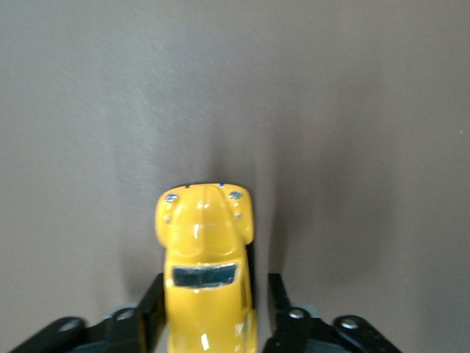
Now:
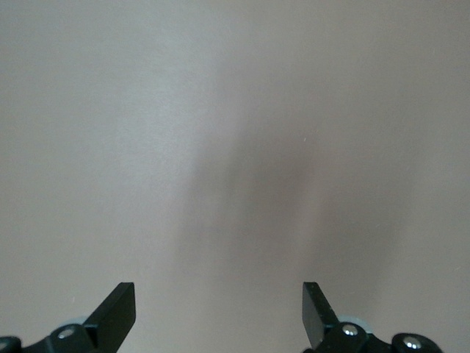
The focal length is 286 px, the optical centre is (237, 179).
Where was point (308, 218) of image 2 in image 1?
[354, 143]
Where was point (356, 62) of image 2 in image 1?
out of view
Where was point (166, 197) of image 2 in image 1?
[8, 185]
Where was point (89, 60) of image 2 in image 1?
out of view
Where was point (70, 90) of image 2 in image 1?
out of view
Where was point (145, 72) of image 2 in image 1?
out of view
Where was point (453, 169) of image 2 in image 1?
out of view
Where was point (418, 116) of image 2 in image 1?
out of view
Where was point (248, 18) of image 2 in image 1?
out of view
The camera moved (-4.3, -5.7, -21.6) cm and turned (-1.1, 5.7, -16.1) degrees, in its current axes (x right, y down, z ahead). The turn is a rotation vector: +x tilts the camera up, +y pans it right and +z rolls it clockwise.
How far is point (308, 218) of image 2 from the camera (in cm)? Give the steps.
Same point in image 1: (354, 143)
Lens distortion: small
Corrected for the turn = (354, 143) rotated by (1.1, -5.7, 16.1) degrees = (328, 168)
Disparity in y = 168 − 218 = -50 px
Pixels from centre = 168 − 179 = -11 px
Depth = (focal length × move down − pixels from centre × move ahead) / disparity = (286 × (-5.7) − (-11) × (-21.6)) / (-50) = (-1630.2 − 237.6) / (-50) = -1867.8 / (-50) = 37.4 cm
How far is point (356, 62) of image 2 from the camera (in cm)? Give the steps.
Same point in image 1: out of view, so can't triangulate
Estimated depth ≈ 35.0 cm
